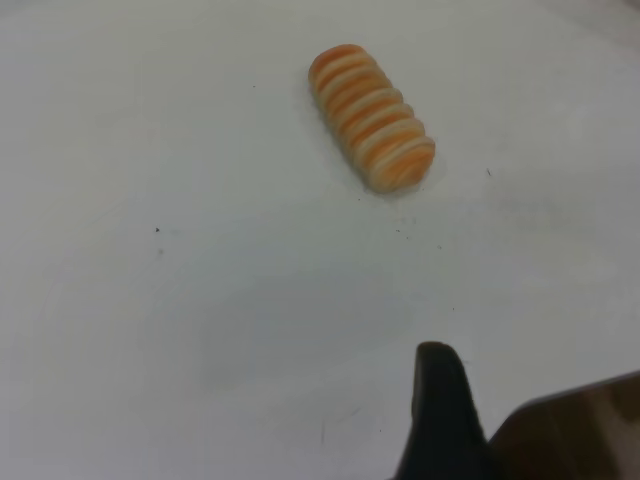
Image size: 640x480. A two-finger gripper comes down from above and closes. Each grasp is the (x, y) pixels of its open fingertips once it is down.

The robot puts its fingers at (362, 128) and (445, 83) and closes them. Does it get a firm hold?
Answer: No

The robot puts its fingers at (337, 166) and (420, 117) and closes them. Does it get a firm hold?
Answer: Yes

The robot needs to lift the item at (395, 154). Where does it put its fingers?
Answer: [[323, 147], [409, 102]]

